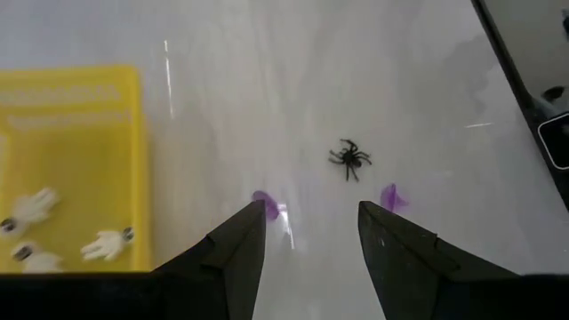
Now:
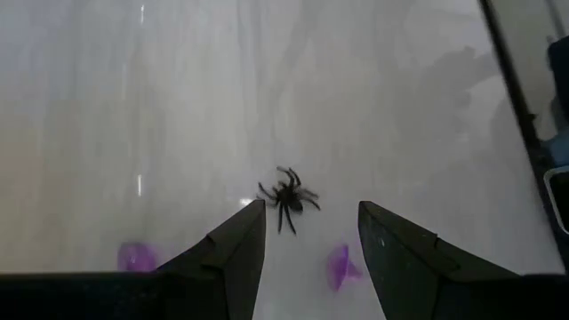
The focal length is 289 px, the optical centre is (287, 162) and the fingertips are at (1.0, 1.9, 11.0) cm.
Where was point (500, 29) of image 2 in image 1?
[494, 24]
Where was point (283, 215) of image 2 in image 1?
[349, 169]
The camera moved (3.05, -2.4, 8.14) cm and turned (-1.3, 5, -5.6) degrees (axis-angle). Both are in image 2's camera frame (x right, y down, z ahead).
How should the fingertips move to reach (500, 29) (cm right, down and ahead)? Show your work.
Same point in image 1: (494, 24)
Lens distortion: small
Corrected for the turn = (494, 24) rotated by (1.3, -5, 5.6) degrees = (472, 43)
Disparity in x = 472 - 500 = -28 px
Pixels from centre = 472 - 287 = 185 px
Depth = (focal length * move right - pixels from centre * move ahead) / disparity = (289 * 3.05 - 185 * 8.14) / (-28) = (881.45 - 1505.9) / (-28) = -624.45 / (-28) = 22.3 cm
Right of the camera ~ 16.7 cm
Down from the camera ~ -10.4 cm
From the fingertips = (right, down, depth) - fingertips = (16.7, -10.4, 22.3) - (1.0, 1.9, 11.0) = (15.7, -12.3, 11.3) cm
Between the fingers? no
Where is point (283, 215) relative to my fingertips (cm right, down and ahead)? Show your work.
Same point in image 1: (349, 169)
Lens distortion: small
Corrected for the turn = (349, 169) rotated by (1.3, -5, 5.6) degrees = (322, 167)
Disparity in y = 167 - 215 = -48 px
Pixels from centre = 167 - 162 = 5 px
Depth = (focal length * move down - pixels from centre * move ahead) / disparity = (289 * (-2.4) - 5 * 8.14) / (-48) = (-693.6 - 40.7) / (-48) = -734.3 / (-48) = 15.3 cm
Right of the camera = (x - centre x) * depth / focal length = (283 - 287) * 15.3 / 289 = -0.2 cm
Down from the camera = (y - centre y) * depth / focal length = (215 - 162) * 15.3 / 289 = 2.8 cm
From the fingertips = (right, down, depth) - fingertips = (-0.2, 2.8, 15.3) - (1.0, 1.9, 11.0) = (-1.2, 0.9, 4.3) cm
Between the fingers? no
